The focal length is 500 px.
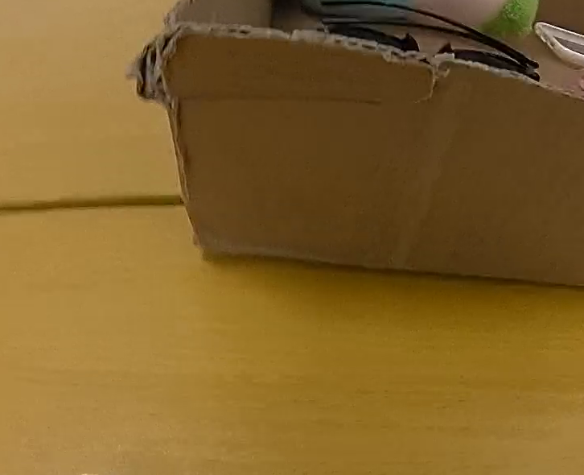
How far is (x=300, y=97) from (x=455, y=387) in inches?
3.78

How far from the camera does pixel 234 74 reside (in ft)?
0.38

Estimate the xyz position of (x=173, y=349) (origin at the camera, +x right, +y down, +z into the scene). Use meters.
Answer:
(-0.038, 0.034, 0.149)

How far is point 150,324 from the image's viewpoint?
157 mm

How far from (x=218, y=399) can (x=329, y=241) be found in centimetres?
6.2

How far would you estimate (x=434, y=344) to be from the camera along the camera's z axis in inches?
6.02

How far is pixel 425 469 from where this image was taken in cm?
12.0

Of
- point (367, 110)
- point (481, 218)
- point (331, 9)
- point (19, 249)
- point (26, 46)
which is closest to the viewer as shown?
point (367, 110)

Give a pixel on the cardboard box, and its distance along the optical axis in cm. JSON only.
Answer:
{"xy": [491, 184], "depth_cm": 13.4}

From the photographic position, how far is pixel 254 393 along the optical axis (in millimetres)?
138

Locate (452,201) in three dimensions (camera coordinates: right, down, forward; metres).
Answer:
(0.047, -0.012, 0.141)

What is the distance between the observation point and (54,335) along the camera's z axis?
6.02 inches

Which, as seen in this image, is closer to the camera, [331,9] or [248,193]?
[248,193]

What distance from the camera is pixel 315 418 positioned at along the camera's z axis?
0.433 feet

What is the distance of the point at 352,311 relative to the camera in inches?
6.38

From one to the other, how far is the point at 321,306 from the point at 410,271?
38mm

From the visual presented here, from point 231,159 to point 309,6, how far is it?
23.0 centimetres

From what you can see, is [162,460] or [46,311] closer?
[162,460]
